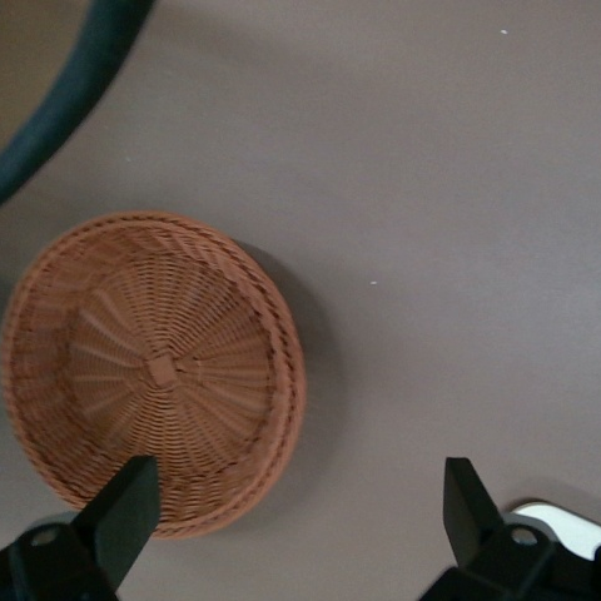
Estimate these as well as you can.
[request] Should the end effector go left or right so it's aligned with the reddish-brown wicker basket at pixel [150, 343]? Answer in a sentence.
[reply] The side of the gripper that the reddish-brown wicker basket at pixel [150, 343] is on is the left.
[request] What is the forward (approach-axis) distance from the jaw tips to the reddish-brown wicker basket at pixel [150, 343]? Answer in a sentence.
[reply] For the fingertips to be even with the reddish-brown wicker basket at pixel [150, 343], the arm must advance 29.7 cm.
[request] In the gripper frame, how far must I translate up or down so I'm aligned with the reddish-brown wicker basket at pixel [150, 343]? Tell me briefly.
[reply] Shift 3.2 cm down.
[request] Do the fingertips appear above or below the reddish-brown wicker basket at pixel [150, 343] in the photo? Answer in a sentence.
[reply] The fingertips appear below the reddish-brown wicker basket at pixel [150, 343] in the photo.
